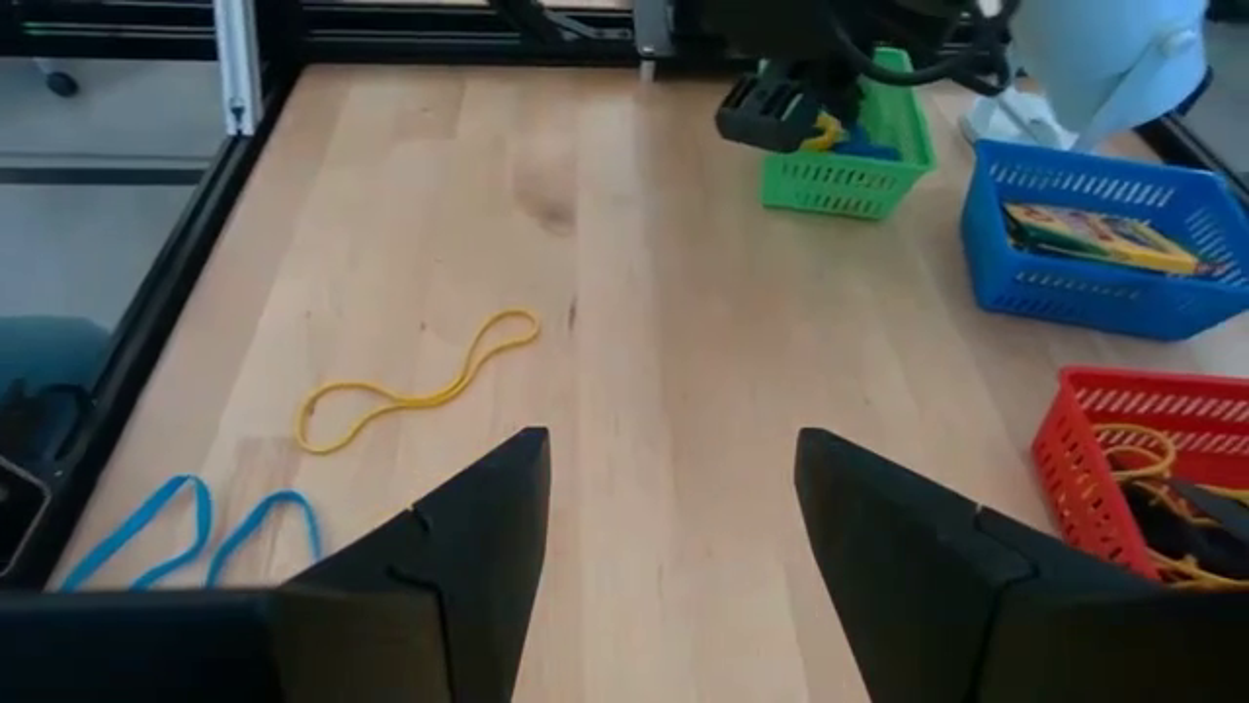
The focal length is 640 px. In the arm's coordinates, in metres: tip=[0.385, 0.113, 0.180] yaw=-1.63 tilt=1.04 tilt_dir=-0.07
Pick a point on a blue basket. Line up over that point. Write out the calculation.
Blue basket: at (1117, 299)
Where the gripper would land: (636, 690)
Offset right in the image: about 0.283 m
Offset up in the image: about 0.201 m
Image right, in the arm's axes = (cos(yaw), sin(yaw)) = (cos(-1.63), sin(-1.63)) = (-0.059, -0.998)
Image up, in the arm's axes = (-sin(yaw), cos(yaw)) = (0.998, -0.059)
Move = offset right * image right + offset up * image up = 0.283 * (-0.059, -0.998) + 0.201 * (0.998, -0.059) = (0.184, -0.294) m
New position = tip + move = (0.385, 0.113) + (0.184, -0.294) = (0.569, -0.181) m
Length of the move = sqrt(0.184^2 + (-0.294)^2) = 0.347 m
Lined up to begin with (within 0.02 m)? 0.347 >= 0.02, so no
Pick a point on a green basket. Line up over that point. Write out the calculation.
Green basket: at (830, 184)
Where the gripper would land: (636, 690)
Offset right in the image: about 0.132 m
Offset up in the image: about 0.298 m
Image right, in the arm's axes = (cos(yaw), sin(yaw)) = (cos(-1.63), sin(-1.63)) = (-0.059, -0.998)
Image up, in the arm's axes = (-sin(yaw), cos(yaw)) = (0.998, -0.059)
Move = offset right * image right + offset up * image up = 0.132 * (-0.059, -0.998) + 0.298 * (0.998, -0.059) = (0.290, -0.149) m
New position = tip + move = (0.385, 0.113) + (0.290, -0.149) = (0.675, -0.036) m
Length of the move = sqrt(0.290^2 + (-0.149)^2) = 0.326 m
Lined up to begin with (within 0.02 m)? 0.326 >= 0.02, so no
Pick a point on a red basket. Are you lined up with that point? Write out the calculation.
Red basket: at (1195, 407)
Where the gripper would land: (636, 690)
Offset right in the image: about 0.277 m
Offset up in the image: about 0.121 m
Image right, in the arm's axes = (cos(yaw), sin(yaw)) = (cos(-1.63), sin(-1.63)) = (-0.059, -0.998)
Image up, in the arm's axes = (-sin(yaw), cos(yaw)) = (0.998, -0.059)
Move = offset right * image right + offset up * image up = 0.277 * (-0.059, -0.998) + 0.121 * (0.998, -0.059) = (0.104, -0.284) m
New position = tip + move = (0.385, 0.113) + (0.104, -0.284) = (0.489, -0.171) m
Length of the move = sqrt(0.104^2 + (-0.284)^2) = 0.302 m
Lined up (within 0.02 m)? 0.302 >= 0.02, so no
